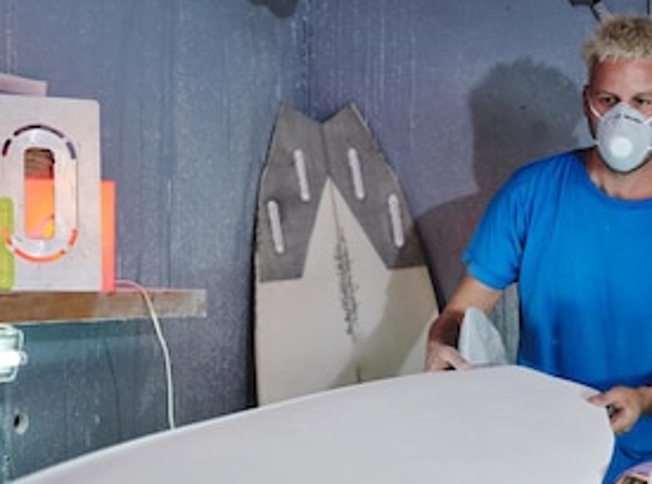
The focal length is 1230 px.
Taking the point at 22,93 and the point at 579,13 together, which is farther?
the point at 579,13

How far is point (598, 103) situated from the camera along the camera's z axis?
2893 mm

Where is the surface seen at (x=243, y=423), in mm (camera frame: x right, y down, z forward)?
(-112, 246, 1678)

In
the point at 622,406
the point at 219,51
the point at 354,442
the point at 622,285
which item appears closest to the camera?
the point at 354,442

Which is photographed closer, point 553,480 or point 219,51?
point 553,480

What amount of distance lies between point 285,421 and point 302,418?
33mm

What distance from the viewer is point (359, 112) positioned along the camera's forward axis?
14.0ft

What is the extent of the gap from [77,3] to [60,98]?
1.19 ft

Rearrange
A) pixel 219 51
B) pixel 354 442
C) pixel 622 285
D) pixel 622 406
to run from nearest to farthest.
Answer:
pixel 354 442, pixel 622 406, pixel 622 285, pixel 219 51

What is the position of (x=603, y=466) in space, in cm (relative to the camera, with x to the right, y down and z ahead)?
(42, 34, 184)

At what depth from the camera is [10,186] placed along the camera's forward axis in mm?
2626

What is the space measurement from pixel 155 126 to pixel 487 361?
4.13 ft

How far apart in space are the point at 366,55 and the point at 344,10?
0.60ft

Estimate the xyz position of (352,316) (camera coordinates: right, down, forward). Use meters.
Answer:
(0.09, 0.24, 4.00)

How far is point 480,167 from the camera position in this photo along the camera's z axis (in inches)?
163

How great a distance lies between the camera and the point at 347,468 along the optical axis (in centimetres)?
148

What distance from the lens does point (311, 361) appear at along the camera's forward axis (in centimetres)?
393

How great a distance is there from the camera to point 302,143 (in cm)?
412

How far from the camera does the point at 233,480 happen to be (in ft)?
4.53

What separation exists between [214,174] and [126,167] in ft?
1.44

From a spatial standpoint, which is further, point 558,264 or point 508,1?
point 508,1

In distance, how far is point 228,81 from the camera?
12.7 feet

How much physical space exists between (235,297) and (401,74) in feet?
3.28
